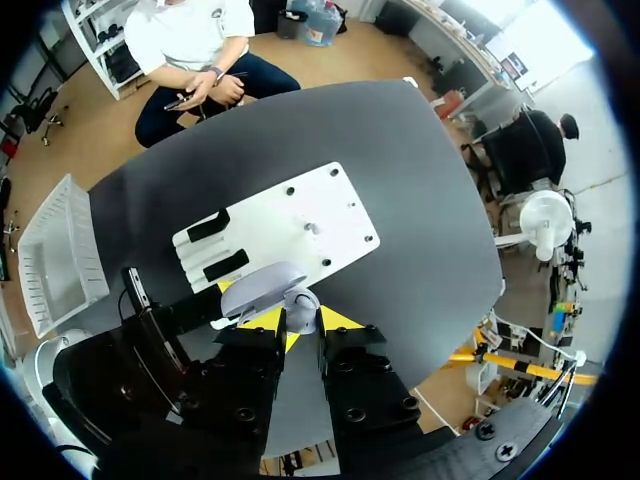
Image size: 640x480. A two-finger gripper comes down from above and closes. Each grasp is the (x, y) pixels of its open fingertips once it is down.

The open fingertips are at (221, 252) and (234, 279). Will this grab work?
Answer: Yes

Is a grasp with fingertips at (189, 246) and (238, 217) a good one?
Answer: Yes

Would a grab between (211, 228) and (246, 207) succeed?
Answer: No

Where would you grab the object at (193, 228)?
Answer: [[205, 215], [218, 242]]

